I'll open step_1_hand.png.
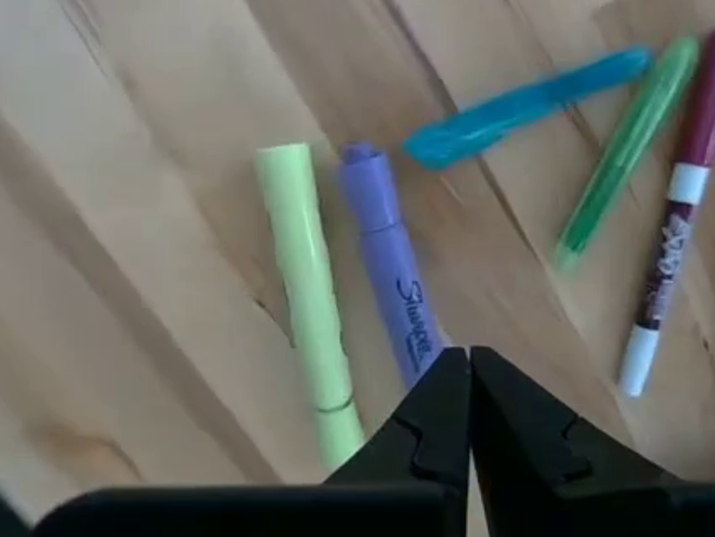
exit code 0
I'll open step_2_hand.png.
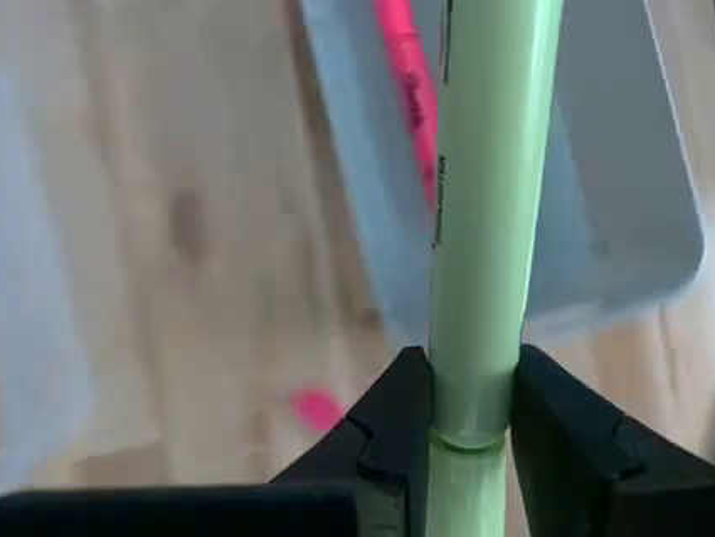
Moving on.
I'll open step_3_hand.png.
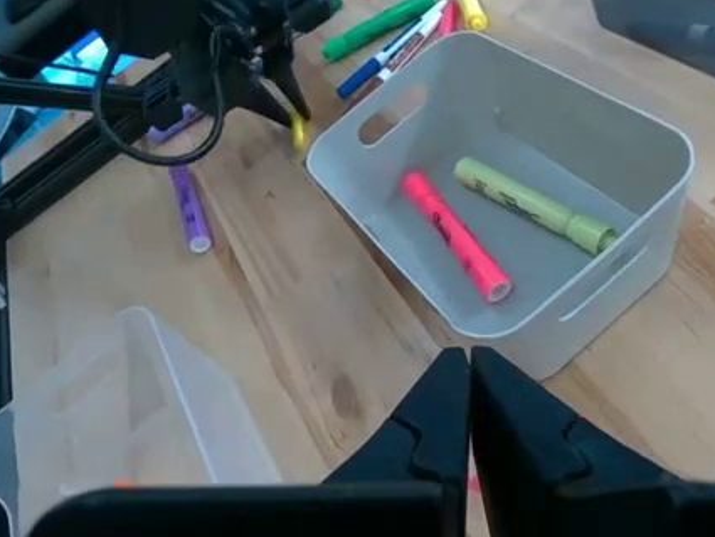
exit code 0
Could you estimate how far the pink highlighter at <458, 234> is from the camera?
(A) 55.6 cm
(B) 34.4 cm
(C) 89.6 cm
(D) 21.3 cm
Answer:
B
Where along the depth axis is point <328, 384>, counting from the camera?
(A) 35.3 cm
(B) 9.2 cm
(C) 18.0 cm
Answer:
A
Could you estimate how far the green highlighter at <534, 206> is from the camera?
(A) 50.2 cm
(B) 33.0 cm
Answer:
B
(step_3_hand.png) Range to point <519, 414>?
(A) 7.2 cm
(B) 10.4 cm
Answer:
A
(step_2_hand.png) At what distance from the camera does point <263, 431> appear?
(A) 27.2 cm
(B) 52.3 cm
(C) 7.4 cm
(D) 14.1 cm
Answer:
A
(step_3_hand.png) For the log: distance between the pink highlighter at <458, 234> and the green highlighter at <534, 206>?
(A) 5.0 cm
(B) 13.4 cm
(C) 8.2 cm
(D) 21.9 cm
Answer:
A
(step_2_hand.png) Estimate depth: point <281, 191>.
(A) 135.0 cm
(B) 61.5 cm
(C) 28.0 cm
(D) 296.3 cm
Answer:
C
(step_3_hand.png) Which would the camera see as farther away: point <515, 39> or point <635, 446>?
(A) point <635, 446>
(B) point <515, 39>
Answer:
B
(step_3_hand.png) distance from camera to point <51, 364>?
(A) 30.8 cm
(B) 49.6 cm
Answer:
B
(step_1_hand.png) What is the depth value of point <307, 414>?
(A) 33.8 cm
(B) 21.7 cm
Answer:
B
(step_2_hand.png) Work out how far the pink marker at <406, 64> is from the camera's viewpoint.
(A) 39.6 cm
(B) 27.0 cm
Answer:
B
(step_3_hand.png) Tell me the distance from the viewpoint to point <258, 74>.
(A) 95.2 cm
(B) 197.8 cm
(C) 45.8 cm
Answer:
C
